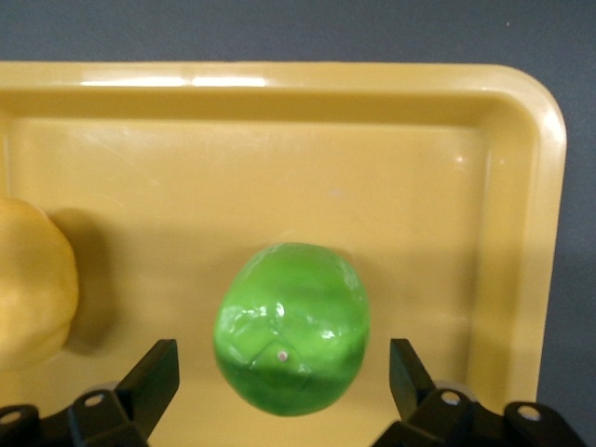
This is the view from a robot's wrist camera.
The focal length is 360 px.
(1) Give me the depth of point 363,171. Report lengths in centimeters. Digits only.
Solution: 20.0
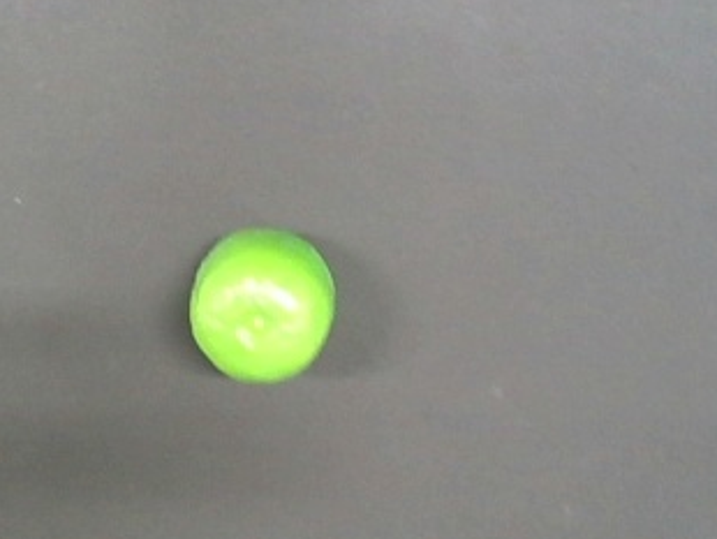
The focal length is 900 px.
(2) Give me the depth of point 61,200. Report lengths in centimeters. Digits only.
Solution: 48.6
